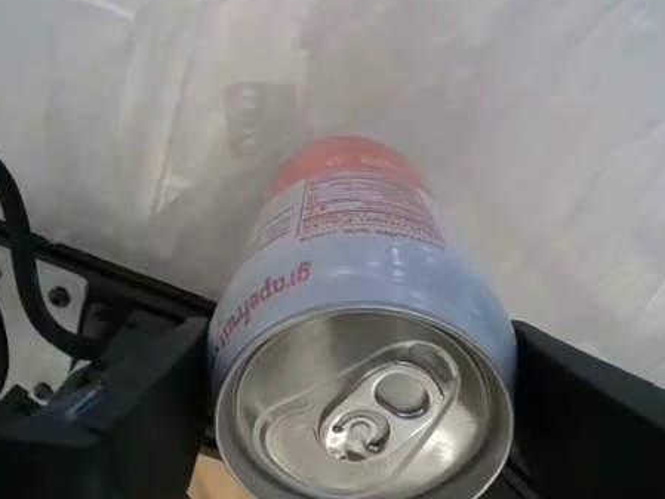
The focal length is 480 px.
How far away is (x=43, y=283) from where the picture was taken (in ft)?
0.62

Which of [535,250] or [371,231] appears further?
[535,250]

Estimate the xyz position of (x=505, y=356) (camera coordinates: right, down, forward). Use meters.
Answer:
(0.030, 0.019, 0.087)

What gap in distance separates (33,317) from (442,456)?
6.69 inches

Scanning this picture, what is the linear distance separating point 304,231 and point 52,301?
0.15 m

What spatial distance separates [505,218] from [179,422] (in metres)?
0.16

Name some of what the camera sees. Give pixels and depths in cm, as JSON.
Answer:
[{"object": "silver soda can", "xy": [363, 362], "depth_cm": 8.6}]

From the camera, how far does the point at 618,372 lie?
81 mm

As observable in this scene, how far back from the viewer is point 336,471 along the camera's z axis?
9.3 cm

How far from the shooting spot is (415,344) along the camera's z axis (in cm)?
8.5

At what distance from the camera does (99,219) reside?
0.20 m

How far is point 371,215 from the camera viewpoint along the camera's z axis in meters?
0.10

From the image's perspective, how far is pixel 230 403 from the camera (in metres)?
0.09

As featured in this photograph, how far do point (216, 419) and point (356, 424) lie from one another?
26mm

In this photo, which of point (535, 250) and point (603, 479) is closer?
point (603, 479)

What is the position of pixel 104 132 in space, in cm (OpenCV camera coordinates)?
(-9.2, -4.7, 18.6)

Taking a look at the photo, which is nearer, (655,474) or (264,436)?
(655,474)

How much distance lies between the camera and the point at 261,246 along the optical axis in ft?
0.34
